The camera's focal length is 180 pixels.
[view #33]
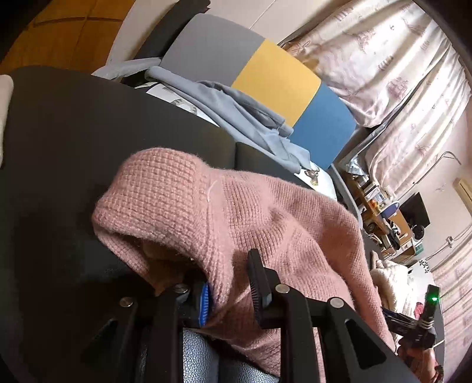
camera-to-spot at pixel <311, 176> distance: 800 millimeters
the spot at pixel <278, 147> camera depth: 732 millimeters
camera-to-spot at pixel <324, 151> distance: 953 millimeters
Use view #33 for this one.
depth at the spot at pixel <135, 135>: 218 millimeters
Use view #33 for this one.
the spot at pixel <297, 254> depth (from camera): 142 millimeters
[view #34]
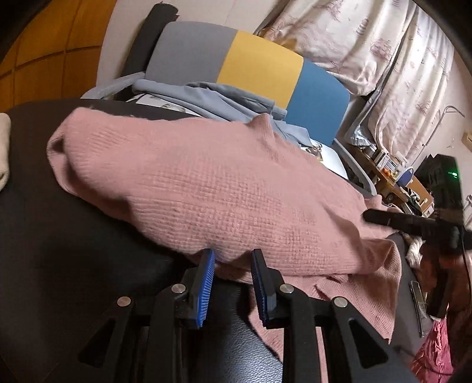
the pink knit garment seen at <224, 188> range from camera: 131 millimeters
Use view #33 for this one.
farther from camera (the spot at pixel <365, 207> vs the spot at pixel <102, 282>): The spot at pixel <365, 207>
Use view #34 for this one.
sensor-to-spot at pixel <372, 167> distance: 1007 millimeters
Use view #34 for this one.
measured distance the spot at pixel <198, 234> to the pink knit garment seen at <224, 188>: 38 millimeters
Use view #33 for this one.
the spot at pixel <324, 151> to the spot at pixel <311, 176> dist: 291 millimeters
